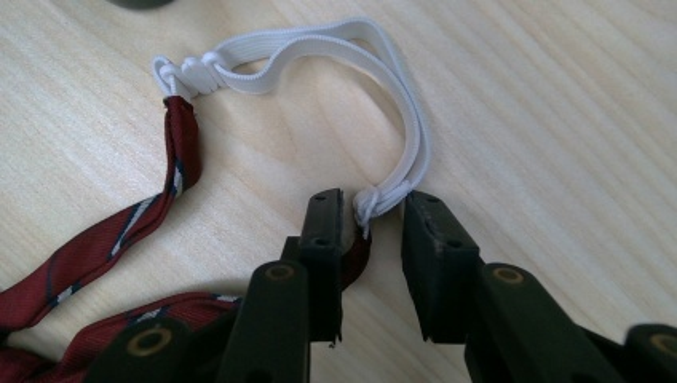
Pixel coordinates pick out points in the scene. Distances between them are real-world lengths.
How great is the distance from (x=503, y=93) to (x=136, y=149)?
0.395ft

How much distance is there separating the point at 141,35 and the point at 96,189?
51mm

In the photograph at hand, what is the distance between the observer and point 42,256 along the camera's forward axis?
0.370 ft

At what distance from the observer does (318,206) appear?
8.4 cm

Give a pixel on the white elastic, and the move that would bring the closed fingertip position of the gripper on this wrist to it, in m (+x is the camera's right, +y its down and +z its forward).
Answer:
[352,40], offset (-0.004, -0.055, -0.001)

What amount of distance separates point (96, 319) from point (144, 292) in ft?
0.061

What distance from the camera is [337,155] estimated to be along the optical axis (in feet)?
0.370

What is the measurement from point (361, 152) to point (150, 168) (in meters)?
0.068

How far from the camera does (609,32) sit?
0.366 ft

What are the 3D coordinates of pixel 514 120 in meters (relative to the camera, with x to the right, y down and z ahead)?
(0.058, -0.023, 0.113)

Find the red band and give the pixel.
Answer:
(179, 144)

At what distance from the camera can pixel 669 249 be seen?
0.117 m

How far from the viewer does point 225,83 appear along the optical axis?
0.109 metres

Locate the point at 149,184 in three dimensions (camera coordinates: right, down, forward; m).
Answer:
(-0.061, -0.002, 0.112)

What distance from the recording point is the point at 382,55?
0.362ft

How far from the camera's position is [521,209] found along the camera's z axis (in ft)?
0.380
